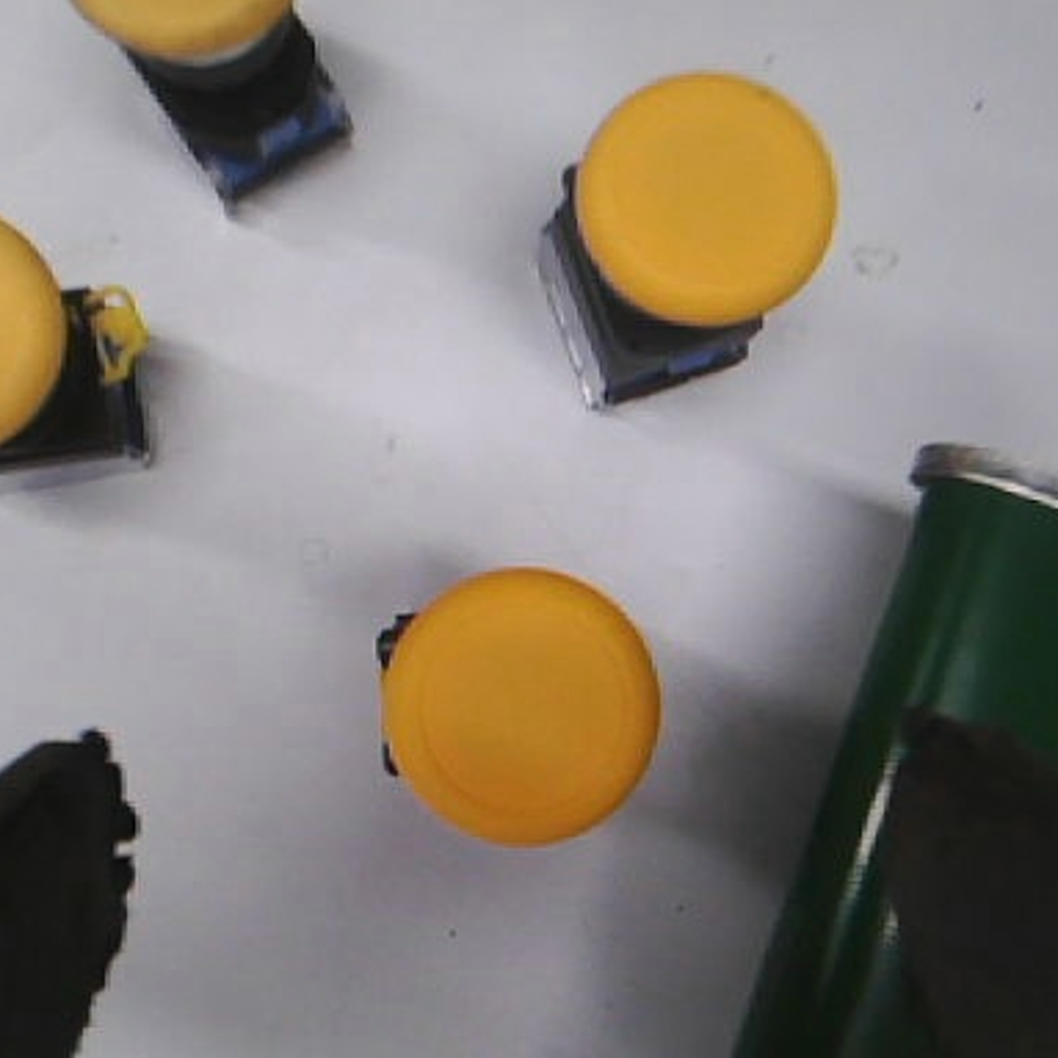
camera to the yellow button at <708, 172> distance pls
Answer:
0.197 m
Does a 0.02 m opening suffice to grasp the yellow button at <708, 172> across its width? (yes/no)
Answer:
No
